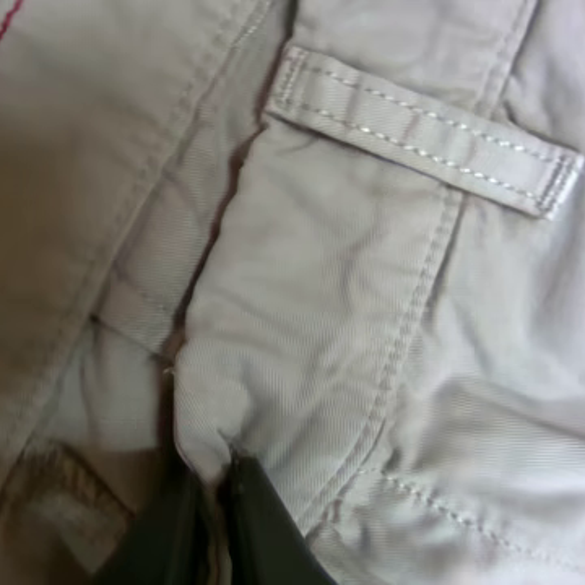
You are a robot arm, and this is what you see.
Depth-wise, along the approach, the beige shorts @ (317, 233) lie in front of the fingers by 28 millimeters.
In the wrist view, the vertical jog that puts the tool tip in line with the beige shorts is 37 millimeters up.
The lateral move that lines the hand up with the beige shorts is 21 millimeters right.
